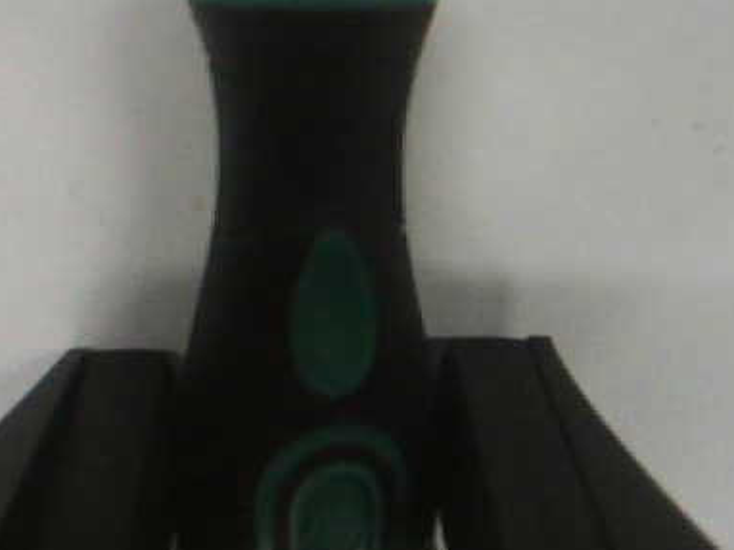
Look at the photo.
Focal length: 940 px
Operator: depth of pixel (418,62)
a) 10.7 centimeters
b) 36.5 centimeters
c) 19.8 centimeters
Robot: a) 10.7 centimeters
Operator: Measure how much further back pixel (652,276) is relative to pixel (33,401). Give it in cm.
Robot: 3.1 centimeters.
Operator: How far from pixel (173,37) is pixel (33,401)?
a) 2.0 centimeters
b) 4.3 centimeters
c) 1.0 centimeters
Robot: b) 4.3 centimeters
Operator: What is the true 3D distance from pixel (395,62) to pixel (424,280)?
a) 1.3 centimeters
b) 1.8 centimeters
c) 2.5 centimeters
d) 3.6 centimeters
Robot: d) 3.6 centimeters
